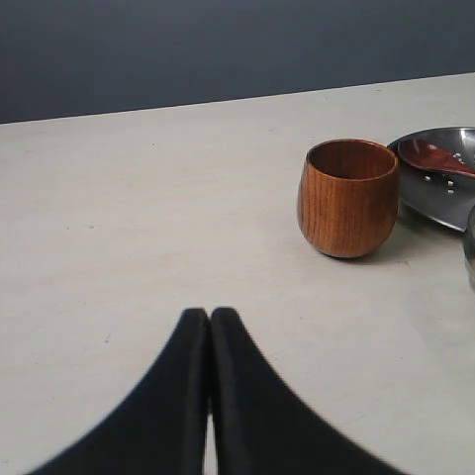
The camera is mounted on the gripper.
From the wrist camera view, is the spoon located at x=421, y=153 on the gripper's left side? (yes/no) no
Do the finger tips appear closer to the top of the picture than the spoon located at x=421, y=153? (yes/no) no
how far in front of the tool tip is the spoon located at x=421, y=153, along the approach 37.2 centimetres
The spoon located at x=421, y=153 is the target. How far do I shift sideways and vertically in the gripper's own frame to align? right: 21.2 centimetres and down: 4.1 centimetres
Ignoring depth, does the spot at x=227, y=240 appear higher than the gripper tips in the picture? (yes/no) yes
